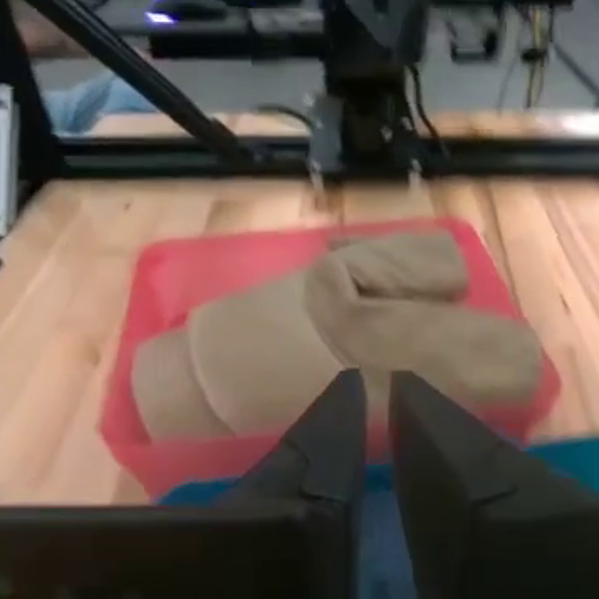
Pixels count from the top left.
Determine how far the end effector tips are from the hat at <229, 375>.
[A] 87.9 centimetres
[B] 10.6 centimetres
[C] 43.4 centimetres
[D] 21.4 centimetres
D
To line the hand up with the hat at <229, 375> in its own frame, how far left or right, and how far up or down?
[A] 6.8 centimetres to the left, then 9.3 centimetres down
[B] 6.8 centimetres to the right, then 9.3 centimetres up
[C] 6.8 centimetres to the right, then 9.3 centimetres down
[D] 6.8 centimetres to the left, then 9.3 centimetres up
A
